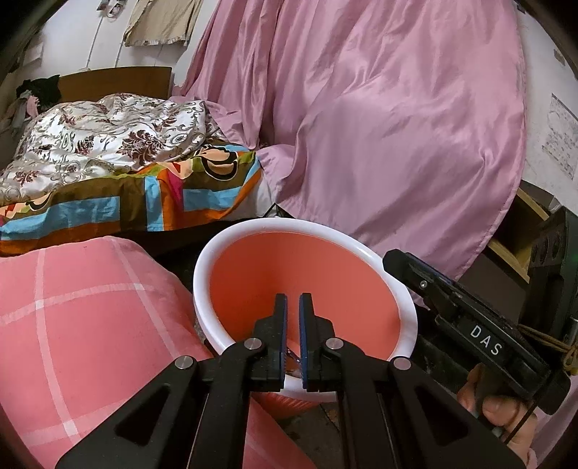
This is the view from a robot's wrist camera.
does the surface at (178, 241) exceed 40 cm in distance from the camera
Yes.

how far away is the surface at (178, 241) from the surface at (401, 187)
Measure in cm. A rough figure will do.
60 cm.

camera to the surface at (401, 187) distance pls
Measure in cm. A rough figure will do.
42 cm.

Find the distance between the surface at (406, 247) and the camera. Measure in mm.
452 mm.

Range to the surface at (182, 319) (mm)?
185 mm.

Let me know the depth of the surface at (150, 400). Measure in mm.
45 mm.

